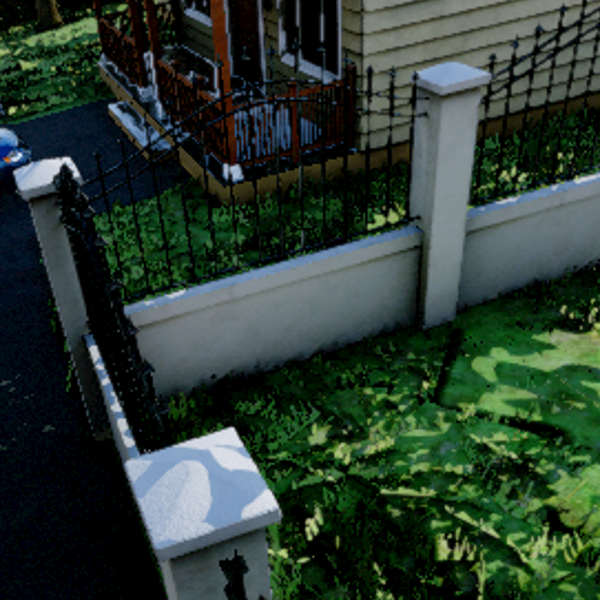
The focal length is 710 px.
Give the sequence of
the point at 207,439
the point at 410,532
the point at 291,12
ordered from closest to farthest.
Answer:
the point at 207,439 → the point at 410,532 → the point at 291,12

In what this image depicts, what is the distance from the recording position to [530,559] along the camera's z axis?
195 inches

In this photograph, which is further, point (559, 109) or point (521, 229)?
point (559, 109)

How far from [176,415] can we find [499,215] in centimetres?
348

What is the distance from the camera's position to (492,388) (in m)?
6.37

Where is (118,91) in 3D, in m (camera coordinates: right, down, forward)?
(-3.74, -4.18, 14.26)

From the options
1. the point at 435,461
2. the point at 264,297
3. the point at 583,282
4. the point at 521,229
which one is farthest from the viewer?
the point at 583,282

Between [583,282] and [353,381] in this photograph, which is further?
[583,282]

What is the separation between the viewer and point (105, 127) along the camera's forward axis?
42.8ft

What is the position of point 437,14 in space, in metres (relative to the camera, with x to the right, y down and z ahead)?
(1.61, -3.54, 9.67)

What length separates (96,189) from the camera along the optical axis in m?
10.7

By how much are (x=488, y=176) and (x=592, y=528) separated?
5.77m

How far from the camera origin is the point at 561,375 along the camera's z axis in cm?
651

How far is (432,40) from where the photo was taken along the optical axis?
9.84 m

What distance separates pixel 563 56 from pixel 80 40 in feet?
43.8

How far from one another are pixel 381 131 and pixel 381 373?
4.56m

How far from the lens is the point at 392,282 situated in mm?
6869

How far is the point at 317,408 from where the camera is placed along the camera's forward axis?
6276 millimetres

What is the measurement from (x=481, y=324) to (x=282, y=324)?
77.6 inches

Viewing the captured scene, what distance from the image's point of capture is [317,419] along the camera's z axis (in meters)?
6.16

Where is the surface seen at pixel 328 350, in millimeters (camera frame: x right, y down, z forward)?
(228, 510, 6938)

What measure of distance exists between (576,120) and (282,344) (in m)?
6.84

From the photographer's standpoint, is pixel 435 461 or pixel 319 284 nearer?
pixel 435 461
